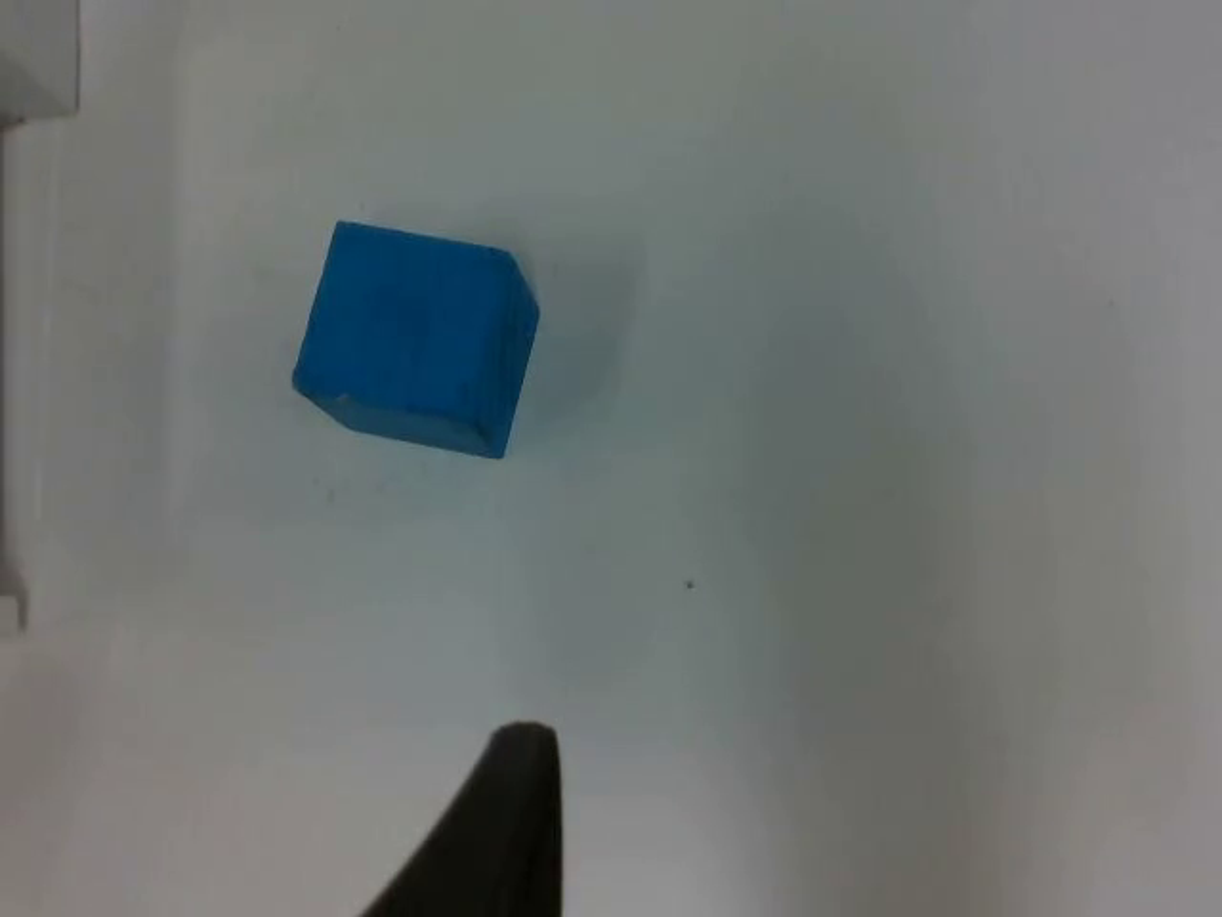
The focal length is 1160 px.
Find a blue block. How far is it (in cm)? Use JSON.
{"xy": [417, 342], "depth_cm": 31.1}
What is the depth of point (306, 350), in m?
0.315
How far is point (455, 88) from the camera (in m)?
0.381
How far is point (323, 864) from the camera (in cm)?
33.7
